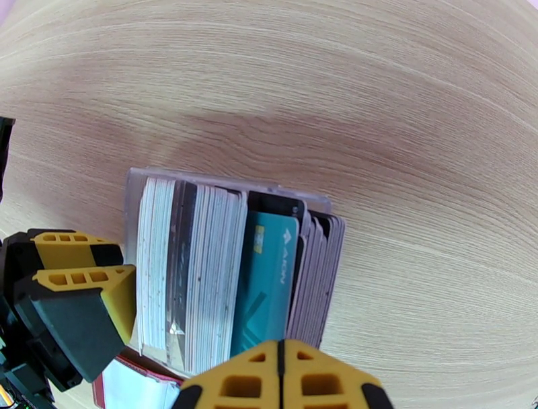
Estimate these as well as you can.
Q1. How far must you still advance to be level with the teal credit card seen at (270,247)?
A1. Around 1.1 inches

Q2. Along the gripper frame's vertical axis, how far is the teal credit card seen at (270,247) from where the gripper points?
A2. Up: 1.0 inches

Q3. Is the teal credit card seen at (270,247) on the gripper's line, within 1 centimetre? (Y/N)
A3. N

